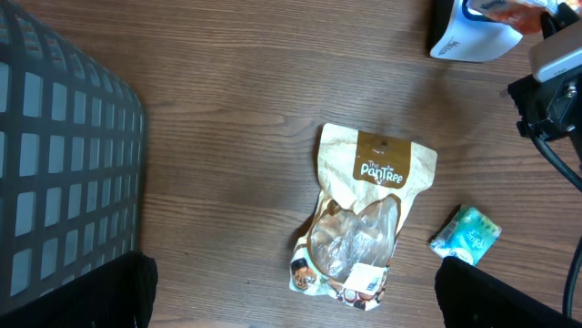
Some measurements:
Figure out the three-component gripper-frame offset to the barcode at x=373, y=285. (Unit: inches) Round it. Don't use digits.
=> right four inches, down nine inches, forward eight inches
How far apart are the jaw tips and the grey basket at x=74, y=118? (Unit: inches) Round it. Don't use digits.
=> nine inches
Where is the packet at x=375, y=168 left-right relative to the gripper fingers, and how far? (Unit: inches) Round it. Don't use digits.
=> right four inches
If I'm looking through this camera, how far away is the packet at x=375, y=168? (Unit: inches) Round it. Don't use digits.
=> fourteen inches
